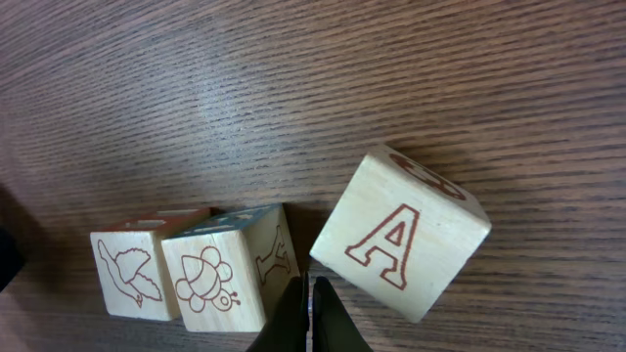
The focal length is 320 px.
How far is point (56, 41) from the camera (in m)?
0.137
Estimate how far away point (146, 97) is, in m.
0.126
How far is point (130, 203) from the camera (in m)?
0.138
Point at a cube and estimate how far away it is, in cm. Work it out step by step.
Pixel: (401, 248)
Endpoints: (342, 194), (460, 269)
Span in pixels = sqrt((460 - 342)^2 + (269 - 194)^2) = 140 px
Physical span: about 3.0 cm
Depth = focal length * physical span / span in pixels = 320 * 3.0 / 140 = 6.9 cm
